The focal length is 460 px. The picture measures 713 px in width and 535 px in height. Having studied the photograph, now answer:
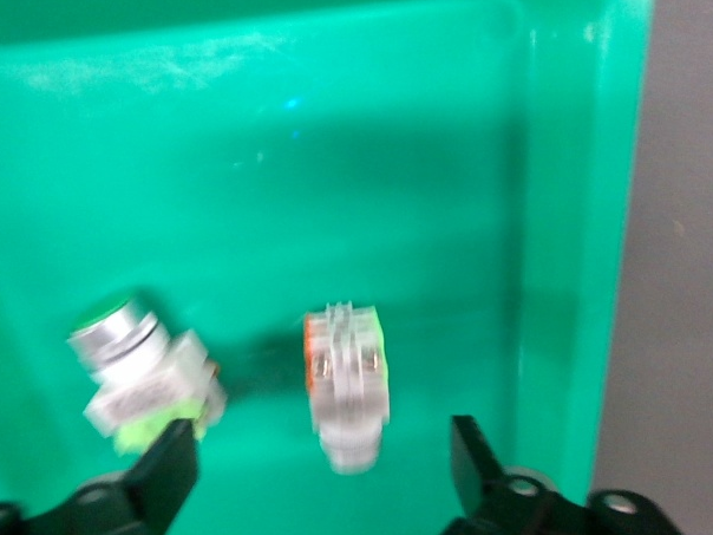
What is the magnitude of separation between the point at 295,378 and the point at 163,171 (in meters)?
0.105

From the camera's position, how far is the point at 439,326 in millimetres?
207

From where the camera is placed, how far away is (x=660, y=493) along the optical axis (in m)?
0.267

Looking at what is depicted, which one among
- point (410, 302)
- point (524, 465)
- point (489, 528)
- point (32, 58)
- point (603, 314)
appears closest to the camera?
point (489, 528)

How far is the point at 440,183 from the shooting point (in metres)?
0.182

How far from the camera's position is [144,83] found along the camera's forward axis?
15.8 centimetres

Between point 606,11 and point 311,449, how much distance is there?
21.4 cm

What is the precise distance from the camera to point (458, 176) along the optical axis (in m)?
0.181

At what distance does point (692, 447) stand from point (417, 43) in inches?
10.37

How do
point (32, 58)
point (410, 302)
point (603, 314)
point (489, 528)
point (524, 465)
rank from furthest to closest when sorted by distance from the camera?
point (524, 465) > point (410, 302) > point (603, 314) > point (32, 58) > point (489, 528)

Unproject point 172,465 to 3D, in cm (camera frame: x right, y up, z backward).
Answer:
(-5.4, -5.8, -13.2)

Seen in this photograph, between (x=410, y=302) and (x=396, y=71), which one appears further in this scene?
(x=410, y=302)

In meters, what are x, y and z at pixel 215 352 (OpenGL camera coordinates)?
(-0.062, -0.038, -0.201)

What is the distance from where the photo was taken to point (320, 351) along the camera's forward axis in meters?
0.179

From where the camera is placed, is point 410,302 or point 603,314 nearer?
point 603,314

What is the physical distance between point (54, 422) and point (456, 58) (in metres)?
0.228

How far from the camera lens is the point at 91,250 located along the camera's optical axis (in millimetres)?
179

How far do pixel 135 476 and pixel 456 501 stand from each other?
19.1 centimetres

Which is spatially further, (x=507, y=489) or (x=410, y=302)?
(x=410, y=302)

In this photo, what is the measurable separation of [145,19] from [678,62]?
0.629ft

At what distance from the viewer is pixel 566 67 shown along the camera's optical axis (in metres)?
0.153

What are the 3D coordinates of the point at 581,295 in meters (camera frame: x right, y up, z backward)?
(0.085, -0.011, -0.173)

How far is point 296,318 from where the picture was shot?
199mm
